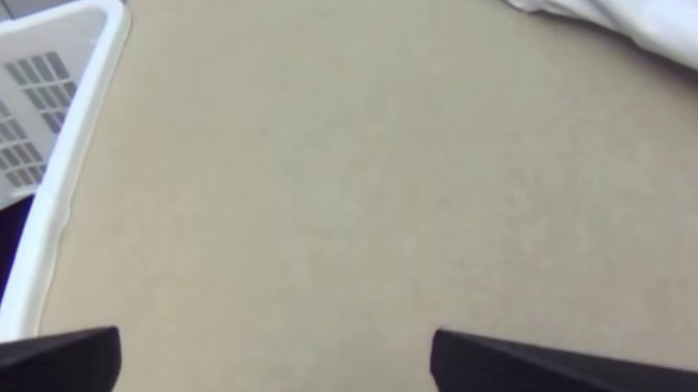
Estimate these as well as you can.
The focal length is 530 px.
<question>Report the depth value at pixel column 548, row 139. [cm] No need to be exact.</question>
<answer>30 cm</answer>
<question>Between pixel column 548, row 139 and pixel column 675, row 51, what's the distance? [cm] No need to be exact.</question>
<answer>11 cm</answer>
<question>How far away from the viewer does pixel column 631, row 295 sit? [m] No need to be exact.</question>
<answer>0.24 m</answer>
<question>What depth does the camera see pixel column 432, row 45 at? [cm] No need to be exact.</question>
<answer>35 cm</answer>
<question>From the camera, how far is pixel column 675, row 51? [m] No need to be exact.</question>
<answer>0.29 m</answer>
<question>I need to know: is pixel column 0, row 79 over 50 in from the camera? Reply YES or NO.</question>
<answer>NO</answer>
